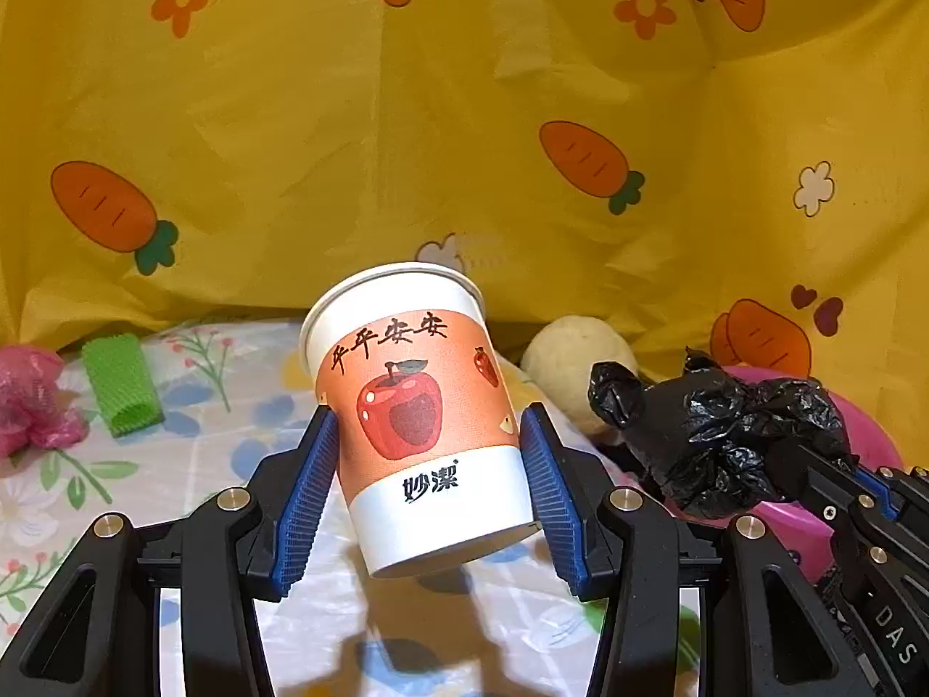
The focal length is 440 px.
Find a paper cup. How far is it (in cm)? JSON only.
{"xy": [393, 347], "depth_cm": 11.9}
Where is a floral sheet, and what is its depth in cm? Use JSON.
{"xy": [454, 678], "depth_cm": 17.2}
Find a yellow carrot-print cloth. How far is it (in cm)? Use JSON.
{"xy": [687, 95], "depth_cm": 47.5}
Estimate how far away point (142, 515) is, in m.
0.236
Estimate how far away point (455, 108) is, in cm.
41.0
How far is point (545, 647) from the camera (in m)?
0.190
